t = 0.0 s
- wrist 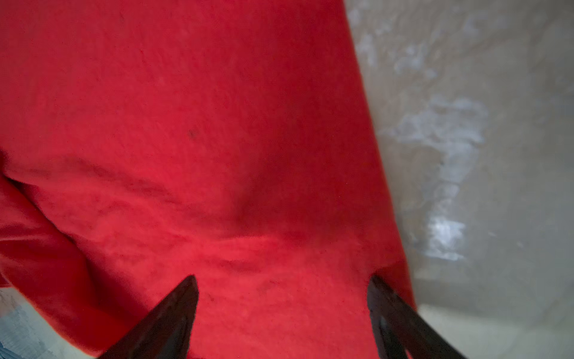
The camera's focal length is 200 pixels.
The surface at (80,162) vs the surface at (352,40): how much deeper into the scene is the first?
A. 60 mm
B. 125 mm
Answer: A.
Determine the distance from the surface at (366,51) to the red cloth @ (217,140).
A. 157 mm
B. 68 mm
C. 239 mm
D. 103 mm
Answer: B.
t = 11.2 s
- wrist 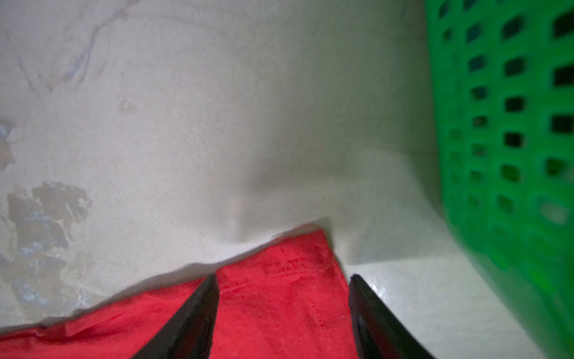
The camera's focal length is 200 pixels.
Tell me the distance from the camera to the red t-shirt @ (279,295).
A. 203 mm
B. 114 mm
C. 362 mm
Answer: B.
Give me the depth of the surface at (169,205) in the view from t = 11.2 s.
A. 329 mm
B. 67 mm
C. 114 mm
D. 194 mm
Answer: C.
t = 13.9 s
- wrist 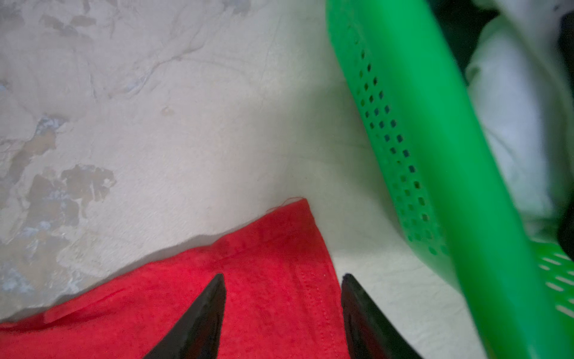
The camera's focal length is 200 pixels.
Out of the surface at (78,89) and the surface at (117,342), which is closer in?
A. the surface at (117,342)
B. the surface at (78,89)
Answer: A.
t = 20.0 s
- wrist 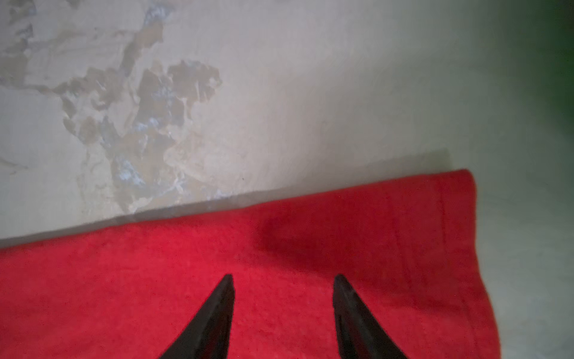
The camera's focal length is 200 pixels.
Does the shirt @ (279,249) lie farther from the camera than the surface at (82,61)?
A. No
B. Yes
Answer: A.
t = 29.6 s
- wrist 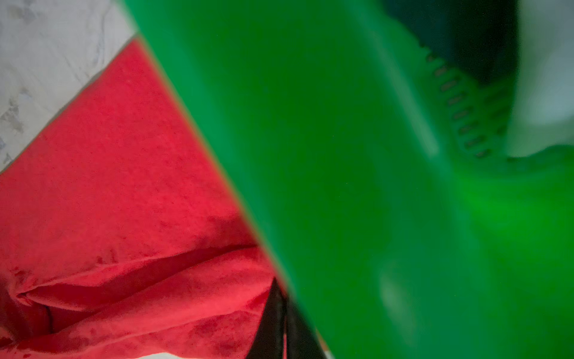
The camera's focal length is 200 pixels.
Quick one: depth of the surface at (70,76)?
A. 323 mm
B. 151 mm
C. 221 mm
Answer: B.
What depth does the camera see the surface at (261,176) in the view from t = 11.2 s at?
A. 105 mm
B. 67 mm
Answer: A.
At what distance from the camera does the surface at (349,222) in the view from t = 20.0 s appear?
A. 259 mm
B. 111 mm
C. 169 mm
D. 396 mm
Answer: B.
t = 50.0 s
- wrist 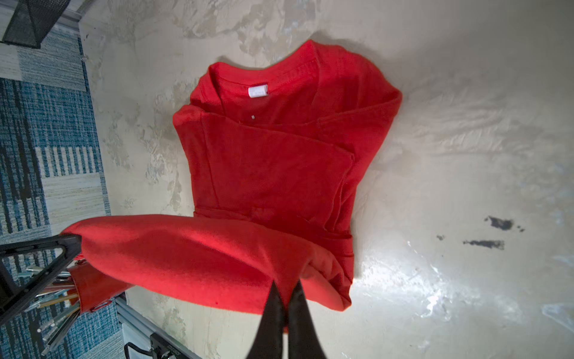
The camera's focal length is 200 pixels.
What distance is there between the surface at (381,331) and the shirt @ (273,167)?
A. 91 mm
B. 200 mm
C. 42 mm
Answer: B.
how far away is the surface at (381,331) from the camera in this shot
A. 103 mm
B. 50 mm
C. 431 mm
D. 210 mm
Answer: D.
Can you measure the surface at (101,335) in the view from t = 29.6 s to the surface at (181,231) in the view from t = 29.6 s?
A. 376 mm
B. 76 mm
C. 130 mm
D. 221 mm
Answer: C.
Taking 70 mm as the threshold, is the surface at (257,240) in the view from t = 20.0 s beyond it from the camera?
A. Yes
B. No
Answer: A.
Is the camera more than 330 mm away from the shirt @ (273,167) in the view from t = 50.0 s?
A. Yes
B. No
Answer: B.
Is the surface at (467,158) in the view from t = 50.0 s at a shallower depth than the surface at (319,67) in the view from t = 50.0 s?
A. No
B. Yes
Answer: B.
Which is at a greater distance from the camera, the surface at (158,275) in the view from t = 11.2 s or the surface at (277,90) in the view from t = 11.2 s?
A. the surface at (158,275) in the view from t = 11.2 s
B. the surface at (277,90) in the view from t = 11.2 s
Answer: A.
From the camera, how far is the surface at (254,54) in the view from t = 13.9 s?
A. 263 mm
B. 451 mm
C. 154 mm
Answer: C.
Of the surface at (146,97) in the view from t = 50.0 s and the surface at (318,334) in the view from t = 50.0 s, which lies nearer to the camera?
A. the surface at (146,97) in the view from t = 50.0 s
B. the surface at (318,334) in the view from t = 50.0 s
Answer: B.
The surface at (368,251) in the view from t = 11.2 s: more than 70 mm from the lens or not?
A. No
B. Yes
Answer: B.
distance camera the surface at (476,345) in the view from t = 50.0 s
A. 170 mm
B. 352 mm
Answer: A.
